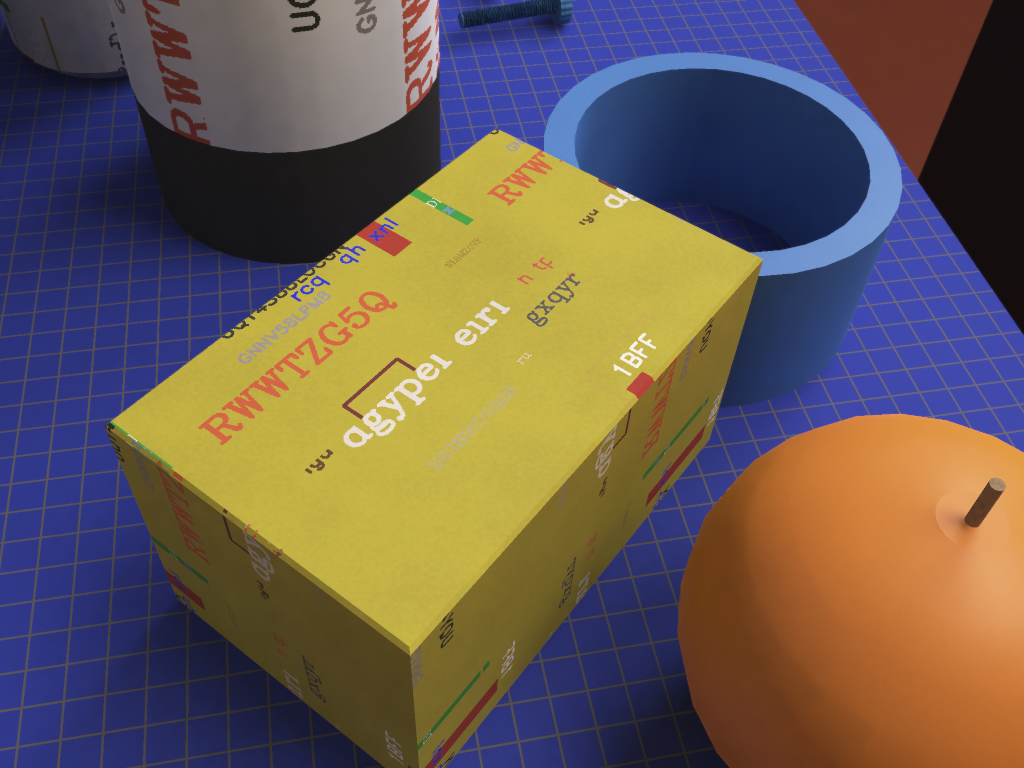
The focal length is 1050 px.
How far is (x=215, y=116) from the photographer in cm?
26.9

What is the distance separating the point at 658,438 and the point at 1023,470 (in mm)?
72

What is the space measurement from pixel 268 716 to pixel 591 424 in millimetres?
94

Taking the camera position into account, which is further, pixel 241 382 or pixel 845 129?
pixel 845 129

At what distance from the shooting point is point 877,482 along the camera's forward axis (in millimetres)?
173

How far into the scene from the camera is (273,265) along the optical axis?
0.306 m

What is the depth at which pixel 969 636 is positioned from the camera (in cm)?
15.7

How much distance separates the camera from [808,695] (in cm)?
16.4

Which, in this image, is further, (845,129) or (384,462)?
(845,129)

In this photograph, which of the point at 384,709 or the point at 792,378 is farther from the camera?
the point at 792,378

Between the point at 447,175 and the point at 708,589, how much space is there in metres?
0.108

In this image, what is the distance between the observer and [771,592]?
0.171 meters

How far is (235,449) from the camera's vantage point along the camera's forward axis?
0.183 m

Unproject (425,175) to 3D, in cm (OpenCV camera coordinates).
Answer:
(-2.6, -6.3, 31.5)

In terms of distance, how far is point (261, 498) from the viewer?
0.580ft

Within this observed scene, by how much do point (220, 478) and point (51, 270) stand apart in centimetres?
15.5

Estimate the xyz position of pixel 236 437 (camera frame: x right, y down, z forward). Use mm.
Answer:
(-49, 9, 185)

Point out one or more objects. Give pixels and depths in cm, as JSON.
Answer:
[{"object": "bolt", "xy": [517, 12], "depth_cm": 38.5}]
